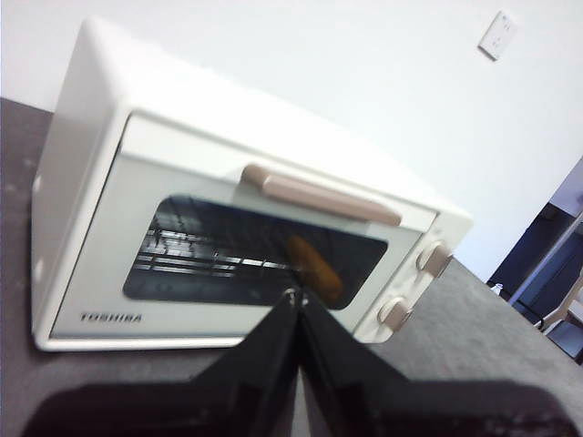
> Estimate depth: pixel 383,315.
0.447 m
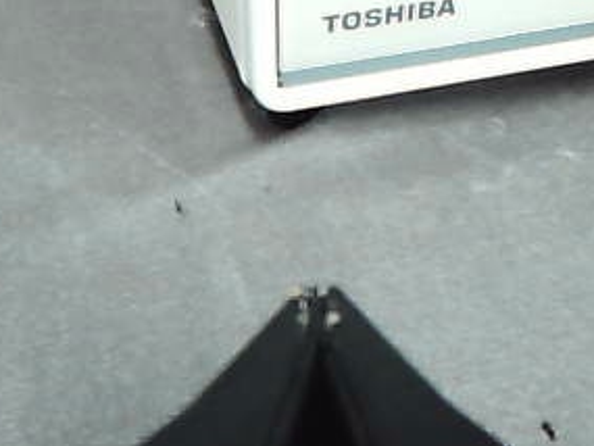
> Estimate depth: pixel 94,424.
0.239 m
